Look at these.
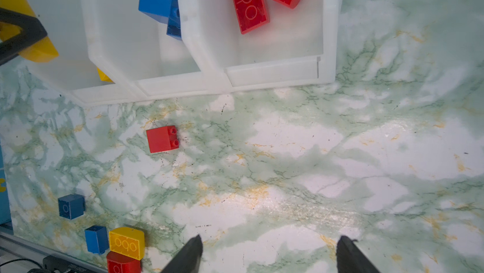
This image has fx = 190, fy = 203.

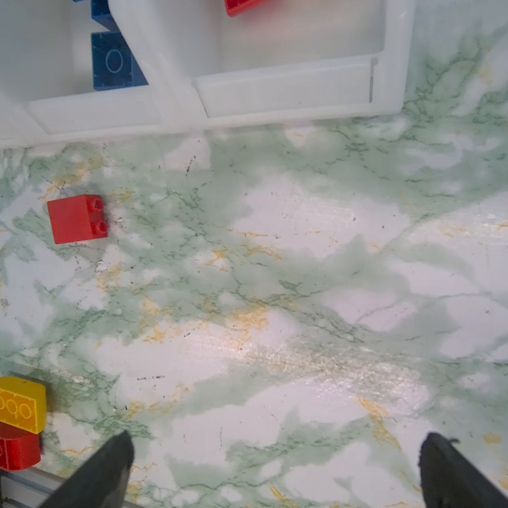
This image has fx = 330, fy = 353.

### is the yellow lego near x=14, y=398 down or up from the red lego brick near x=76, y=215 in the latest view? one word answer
down

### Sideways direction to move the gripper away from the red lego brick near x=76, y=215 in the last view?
right

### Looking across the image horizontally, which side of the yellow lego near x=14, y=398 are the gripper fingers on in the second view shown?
right

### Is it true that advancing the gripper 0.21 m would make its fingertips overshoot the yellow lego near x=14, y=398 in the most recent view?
yes

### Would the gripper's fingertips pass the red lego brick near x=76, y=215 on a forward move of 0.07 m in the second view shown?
no

